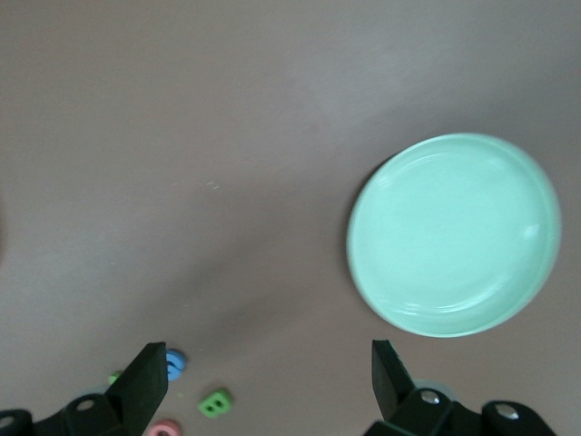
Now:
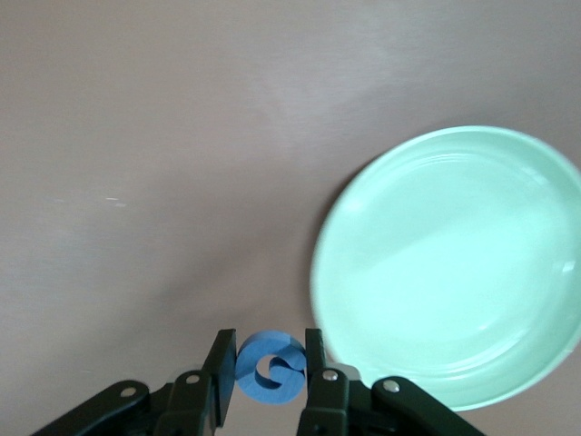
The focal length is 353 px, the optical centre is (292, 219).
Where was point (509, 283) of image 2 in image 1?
[489, 247]
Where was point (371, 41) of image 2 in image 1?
[389, 75]
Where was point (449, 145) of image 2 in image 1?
[443, 147]
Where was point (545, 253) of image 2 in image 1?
[514, 225]
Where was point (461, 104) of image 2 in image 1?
[453, 118]
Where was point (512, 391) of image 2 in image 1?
[489, 324]
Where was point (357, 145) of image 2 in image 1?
[378, 147]
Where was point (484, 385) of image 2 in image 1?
[470, 321]
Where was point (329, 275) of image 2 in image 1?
[358, 238]
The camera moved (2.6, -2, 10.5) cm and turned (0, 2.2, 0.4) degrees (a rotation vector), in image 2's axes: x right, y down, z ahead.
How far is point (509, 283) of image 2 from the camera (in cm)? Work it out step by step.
Match in image 1: (489, 247)
Lens distortion: small
Corrected for the turn = (489, 247) rotated by (0, -2.2, -0.4) degrees = (472, 245)
Parallax in y = 245 − 283 = -38 px
Pixels from centre = 245 − 219 = 26 px
Depth = (focal length × move down − pixels from centre × move ahead) / parallax = (353 × (-2) − 26 × 10.5) / (-38) = (-706 − 273) / (-38) = -979 / (-38) = 25.8 cm
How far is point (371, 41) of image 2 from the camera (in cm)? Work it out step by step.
Match in image 1: (389, 75)
Lens distortion: small
Corrected for the turn = (389, 75) rotated by (0, -2.2, -0.4) degrees = (374, 76)
Parallax in y = 76 − 41 = 35 px
Pixels from centre = 76 − 219 = -143 px
Depth = (focal length × move down − pixels from centre × move ahead) / parallax = (353 × (-2) − (-143) × 10.5) / 35 = (-706 − (-1501.5)) / 35 = 795.5 / 35 = 22.7 cm
